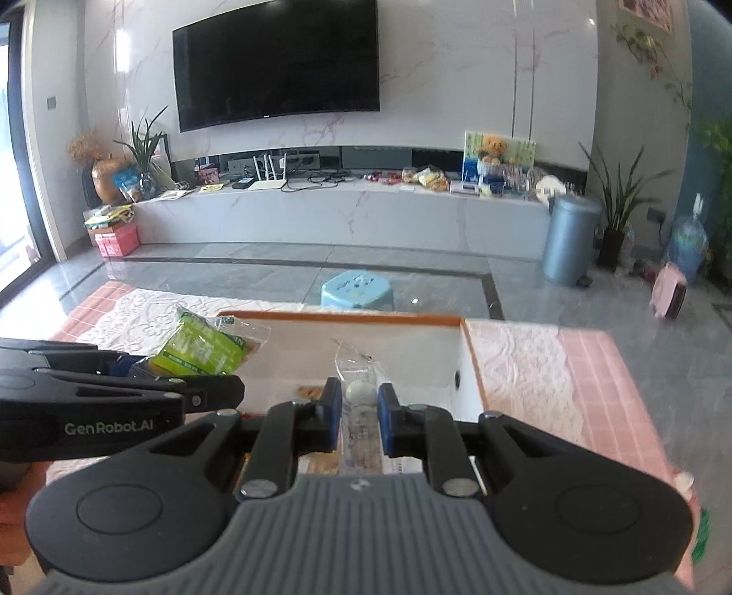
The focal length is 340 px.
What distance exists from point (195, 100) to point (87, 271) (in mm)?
1291

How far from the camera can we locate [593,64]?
112.2cm

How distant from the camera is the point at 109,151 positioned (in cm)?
178.9

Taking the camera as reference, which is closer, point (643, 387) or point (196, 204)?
point (643, 387)

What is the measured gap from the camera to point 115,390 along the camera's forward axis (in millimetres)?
98

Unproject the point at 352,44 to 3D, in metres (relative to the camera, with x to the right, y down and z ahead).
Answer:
(-0.046, -1.234, 1.260)

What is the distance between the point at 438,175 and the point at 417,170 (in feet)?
0.479

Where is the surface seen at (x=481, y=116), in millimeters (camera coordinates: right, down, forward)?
(602, -962, 1454)

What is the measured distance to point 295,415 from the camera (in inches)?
3.58

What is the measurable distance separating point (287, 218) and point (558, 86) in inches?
62.97

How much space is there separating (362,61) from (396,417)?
1.697 metres

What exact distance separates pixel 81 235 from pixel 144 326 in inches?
95.21

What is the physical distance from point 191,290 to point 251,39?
4.310 feet

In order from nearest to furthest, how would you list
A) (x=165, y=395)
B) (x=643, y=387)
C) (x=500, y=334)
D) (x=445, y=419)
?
(x=445, y=419), (x=165, y=395), (x=500, y=334), (x=643, y=387)

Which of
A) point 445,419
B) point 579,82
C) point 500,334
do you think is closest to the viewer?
point 445,419

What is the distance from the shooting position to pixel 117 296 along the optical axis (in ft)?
2.110

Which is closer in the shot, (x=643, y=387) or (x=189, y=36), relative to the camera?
(x=643, y=387)

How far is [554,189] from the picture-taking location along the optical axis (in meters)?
1.391

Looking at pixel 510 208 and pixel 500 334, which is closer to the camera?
pixel 500 334

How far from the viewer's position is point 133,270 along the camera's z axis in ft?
5.513

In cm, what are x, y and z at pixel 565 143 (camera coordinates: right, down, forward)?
(107.4, -87.0, 142.7)

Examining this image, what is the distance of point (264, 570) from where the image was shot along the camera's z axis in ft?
0.120

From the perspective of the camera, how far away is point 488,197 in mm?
1479
